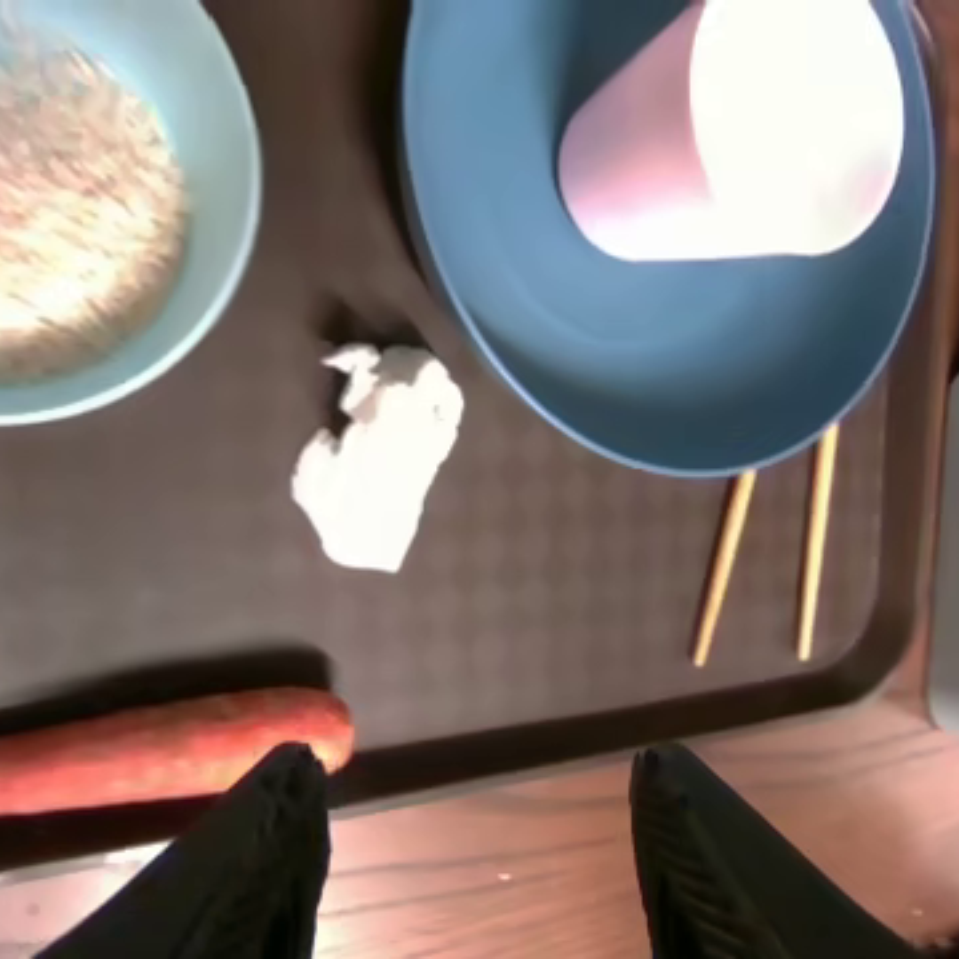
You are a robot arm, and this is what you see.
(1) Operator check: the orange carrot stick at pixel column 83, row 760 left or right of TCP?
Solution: Left, judging by the image.
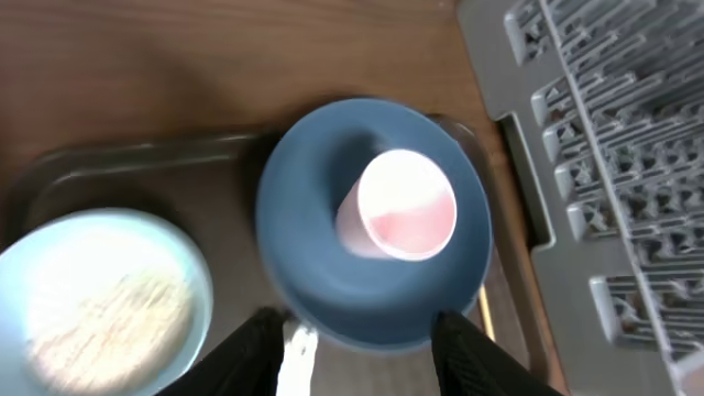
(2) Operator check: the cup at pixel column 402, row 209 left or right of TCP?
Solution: Right, judging by the image.
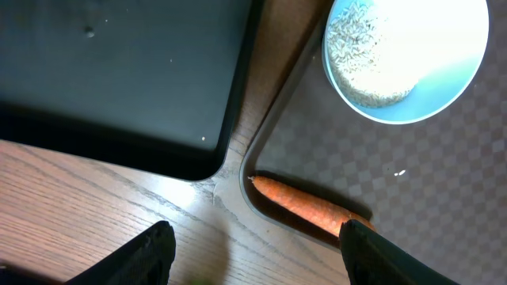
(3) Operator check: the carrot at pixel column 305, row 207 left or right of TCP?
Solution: Right, judging by the image.
